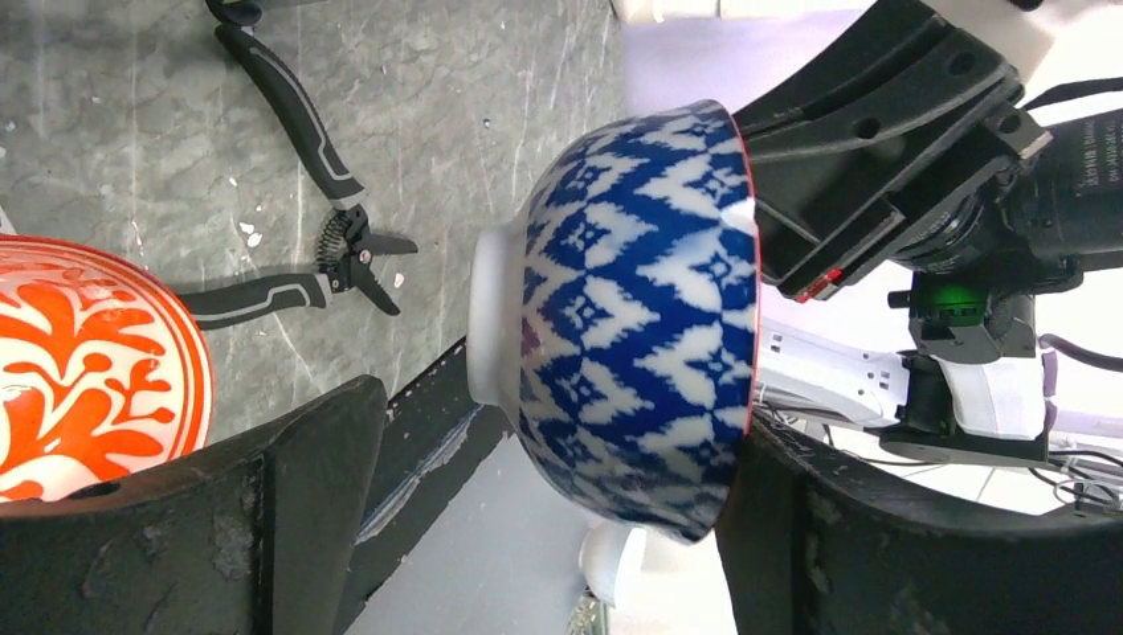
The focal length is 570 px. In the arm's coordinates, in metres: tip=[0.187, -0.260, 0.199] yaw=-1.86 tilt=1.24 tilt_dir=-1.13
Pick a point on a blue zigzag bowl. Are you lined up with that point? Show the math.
Blue zigzag bowl: pixel (617, 277)
Where the gripper would land if lowered straight down: (121, 319)
Offset right in the picture ≈ -0.024 m, after correcting for the viewing angle (in raw pixels, the point is right of the landing spot)
Offset up in the picture ≈ 0.034 m
Picture right, in the arm's axes = (cos(yaw), sin(yaw)) = (cos(-1.86), sin(-1.86)) = (-0.285, -0.958)
Picture up, in the arm's axes = (-sin(yaw), cos(yaw)) = (0.958, -0.285)
Move = offset right × picture right + offset up × picture up = -0.024 × (-0.285, -0.958) + 0.034 × (0.958, -0.285) = (0.039, 0.013) m
Target = tip + move = (0.187, -0.260) + (0.039, 0.013) = (0.226, -0.247) m
Length of the move = √(0.039² + 0.013²) = 0.041 m
Lined up (within 0.02 m)? 0.041 ≥ 0.02, so no
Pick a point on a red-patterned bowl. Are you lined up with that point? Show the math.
Red-patterned bowl: pixel (106, 382)
Where the gripper would land if lowered straight down: (121, 319)
Offset right in the picture ≈ -0.027 m
Offset up in the picture ≈ -0.013 m
Picture right, in the arm's axes = (cos(yaw), sin(yaw)) = (cos(-1.86), sin(-1.86)) = (-0.285, -0.958)
Picture up, in the arm's axes = (-sin(yaw), cos(yaw)) = (0.958, -0.285)
Move = offset right × picture right + offset up × picture up = -0.027 × (-0.285, -0.958) + (-0.013) × (0.958, -0.285) = (-0.005, 0.030) m
Target = tip + move = (0.187, -0.260) + (-0.005, 0.030) = (0.182, -0.230) m
Length of the move = √((-0.005)² + 0.030²) = 0.030 m
Lined up (within 0.02 m)? 0.030 ≥ 0.02, so no
